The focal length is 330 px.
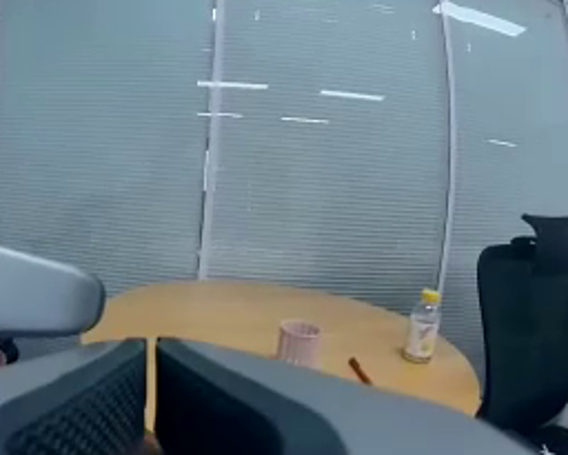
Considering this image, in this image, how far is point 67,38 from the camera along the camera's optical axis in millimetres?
1070

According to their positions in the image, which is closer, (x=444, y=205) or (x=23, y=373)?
(x=23, y=373)

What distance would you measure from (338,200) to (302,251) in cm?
25.8

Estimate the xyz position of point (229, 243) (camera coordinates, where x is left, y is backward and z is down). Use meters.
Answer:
(0.217, -1.392, 0.066)

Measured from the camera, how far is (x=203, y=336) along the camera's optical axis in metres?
0.830

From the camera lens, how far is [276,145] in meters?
1.382

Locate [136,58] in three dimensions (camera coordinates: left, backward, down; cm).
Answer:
(56.9, -117.2, -70.0)

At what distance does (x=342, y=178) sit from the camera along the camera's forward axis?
4.826 feet

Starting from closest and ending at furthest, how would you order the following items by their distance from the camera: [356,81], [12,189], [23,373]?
[23,373] < [12,189] < [356,81]

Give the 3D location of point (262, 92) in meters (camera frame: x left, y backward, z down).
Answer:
(0.063, -1.337, -0.551)

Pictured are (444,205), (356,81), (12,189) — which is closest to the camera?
(12,189)

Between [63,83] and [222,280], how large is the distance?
3.519ft

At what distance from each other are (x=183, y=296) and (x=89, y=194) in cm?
59.3

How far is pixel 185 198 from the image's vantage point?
1312 mm

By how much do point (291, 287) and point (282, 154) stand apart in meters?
0.530

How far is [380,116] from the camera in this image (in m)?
1.479

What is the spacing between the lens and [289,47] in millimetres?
1341

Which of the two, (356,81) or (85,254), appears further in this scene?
(356,81)

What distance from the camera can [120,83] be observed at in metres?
1.169

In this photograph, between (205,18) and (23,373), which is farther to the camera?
(205,18)

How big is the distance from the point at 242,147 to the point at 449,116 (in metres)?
0.980

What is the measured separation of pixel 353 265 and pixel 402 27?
1083 mm

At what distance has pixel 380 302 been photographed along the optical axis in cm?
159.8
